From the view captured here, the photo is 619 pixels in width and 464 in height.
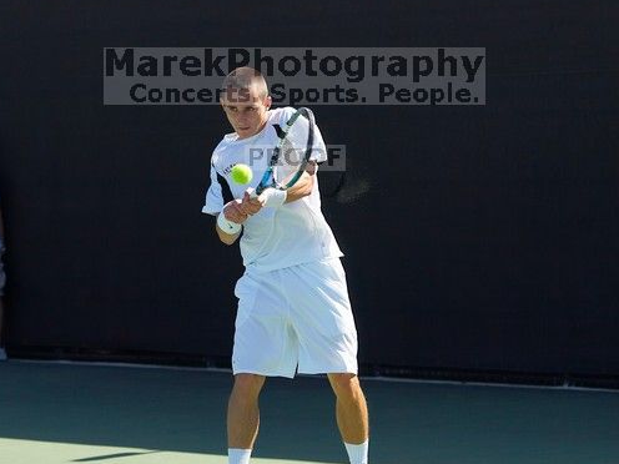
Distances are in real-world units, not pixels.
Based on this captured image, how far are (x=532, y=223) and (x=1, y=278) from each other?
4824 millimetres

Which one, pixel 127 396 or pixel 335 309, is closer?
pixel 335 309

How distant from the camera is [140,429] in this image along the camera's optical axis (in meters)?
13.4

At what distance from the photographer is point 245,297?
10.1 m

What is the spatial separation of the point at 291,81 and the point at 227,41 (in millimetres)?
638

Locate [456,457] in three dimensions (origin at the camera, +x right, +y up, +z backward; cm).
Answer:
(63, -96, -1182)

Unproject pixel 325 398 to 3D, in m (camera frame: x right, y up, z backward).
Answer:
(0.09, -0.91, -15.17)

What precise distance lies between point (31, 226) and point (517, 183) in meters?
4.62

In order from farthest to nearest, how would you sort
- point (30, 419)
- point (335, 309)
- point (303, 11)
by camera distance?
point (303, 11)
point (30, 419)
point (335, 309)

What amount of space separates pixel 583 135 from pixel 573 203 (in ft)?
1.26

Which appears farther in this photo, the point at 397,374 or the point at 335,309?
the point at 397,374

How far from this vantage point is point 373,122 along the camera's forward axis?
16263mm

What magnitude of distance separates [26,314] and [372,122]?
3.79 metres

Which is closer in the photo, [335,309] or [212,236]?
[335,309]

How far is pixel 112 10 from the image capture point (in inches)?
704

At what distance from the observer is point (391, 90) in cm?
1615

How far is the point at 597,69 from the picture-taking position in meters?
15.0

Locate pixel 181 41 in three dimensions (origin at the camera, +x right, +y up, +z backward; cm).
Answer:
(-80, 119, -1738)

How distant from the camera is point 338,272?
10168 mm

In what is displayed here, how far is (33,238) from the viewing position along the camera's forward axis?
18.8 meters

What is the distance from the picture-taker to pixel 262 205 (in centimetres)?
956

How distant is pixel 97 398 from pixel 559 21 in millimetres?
3315

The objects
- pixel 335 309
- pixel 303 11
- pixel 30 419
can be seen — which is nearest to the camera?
pixel 335 309
